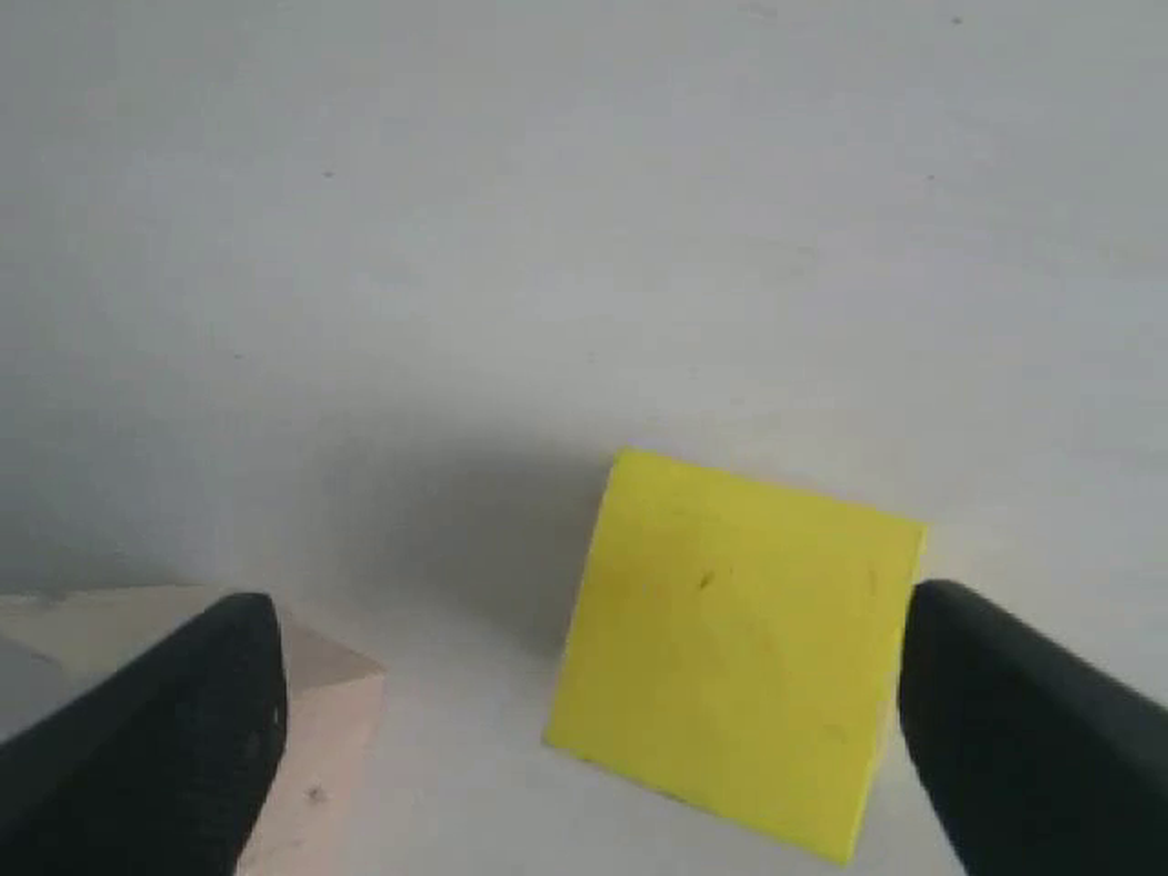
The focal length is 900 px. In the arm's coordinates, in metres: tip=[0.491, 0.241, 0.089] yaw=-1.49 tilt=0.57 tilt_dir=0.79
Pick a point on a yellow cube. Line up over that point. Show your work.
Yellow cube: pixel (729, 650)
Where the gripper would land: (687, 603)
Offset right in the image: about 0.007 m
Offset up in the image: about -0.008 m
Image right, in the arm's axes = (cos(yaw), sin(yaw)) = (cos(-1.49), sin(-1.49)) = (0.081, -0.997)
Image up, in the arm's axes = (-sin(yaw), cos(yaw)) = (0.997, 0.081)
Move = offset right * image right + offset up * image up = 0.007 * (0.081, -0.997) + (-0.008) * (0.997, 0.081) = (-0.007, -0.008) m
Target = tip + move = (0.491, 0.241) + (-0.007, -0.008) = (0.484, 0.233) m
Distance to move = sqrt((-0.007)^2 + (-0.008)^2) = 0.011 m
Lined up before moving (within 0.02 m)? 0.011 < 0.02, so yes
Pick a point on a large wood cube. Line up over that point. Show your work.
Large wood cube: pixel (322, 730)
Where the gripper would land: (687, 603)
Offset right in the image: about -0.106 m
Offset up in the image: about -0.046 m
Image right, in the arm's axes = (cos(yaw), sin(yaw)) = (cos(-1.49), sin(-1.49)) = (0.081, -0.997)
Image up, in the arm's axes = (-sin(yaw), cos(yaw)) = (0.997, 0.081)
Move = offset right * image right + offset up * image up = -0.106 * (0.081, -0.997) + (-0.046) * (0.997, 0.081) = (-0.054, 0.102) m
Target = tip + move = (0.491, 0.241) + (-0.054, 0.102) = (0.437, 0.343) m
Distance to move = sqrt((-0.054)^2 + 0.102^2) = 0.115 m
Lined up before moving (within 0.02 m)? 0.115 >= 0.02, so no
